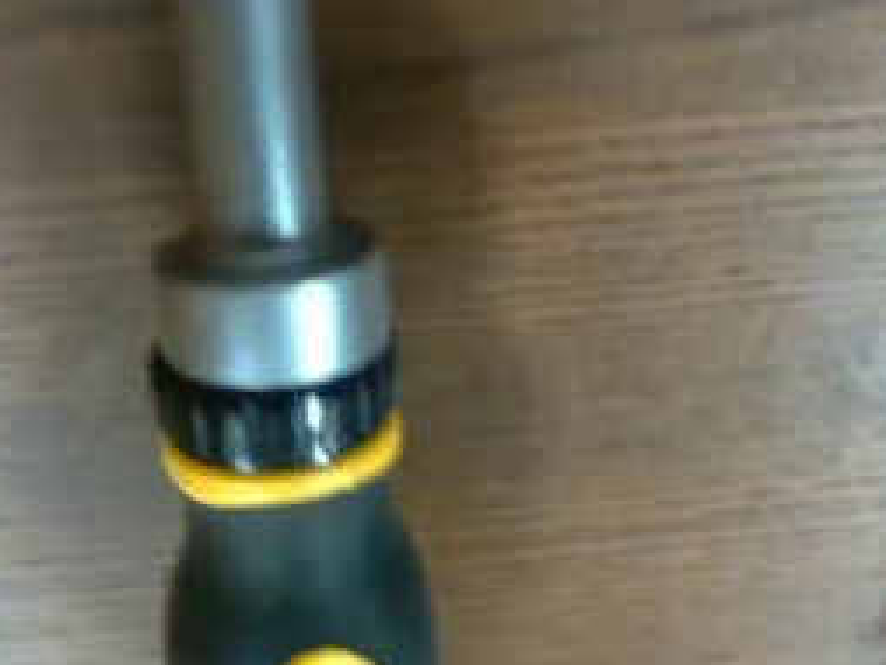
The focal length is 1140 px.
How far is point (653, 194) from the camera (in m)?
0.12
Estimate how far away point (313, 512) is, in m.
0.11
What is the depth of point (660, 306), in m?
0.13
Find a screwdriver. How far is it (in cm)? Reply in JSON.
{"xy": [299, 628], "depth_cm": 11.1}
